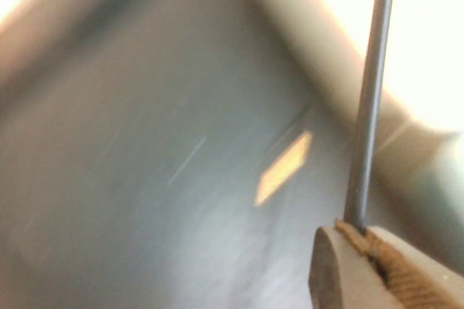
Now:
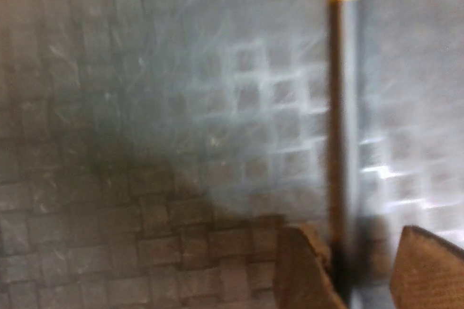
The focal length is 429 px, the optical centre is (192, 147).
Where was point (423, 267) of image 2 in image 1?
on the gripper
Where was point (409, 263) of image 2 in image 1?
on the gripper
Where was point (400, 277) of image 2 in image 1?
on the gripper
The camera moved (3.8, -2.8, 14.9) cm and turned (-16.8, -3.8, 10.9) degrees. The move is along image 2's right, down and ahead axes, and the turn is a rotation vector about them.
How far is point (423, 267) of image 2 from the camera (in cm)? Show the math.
In image 1: it moves with the camera, so can't triangulate
Depth ≈ 9.5 cm
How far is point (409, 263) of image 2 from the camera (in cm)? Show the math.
In image 1: it moves with the camera, so can't triangulate
Depth ≈ 10.1 cm
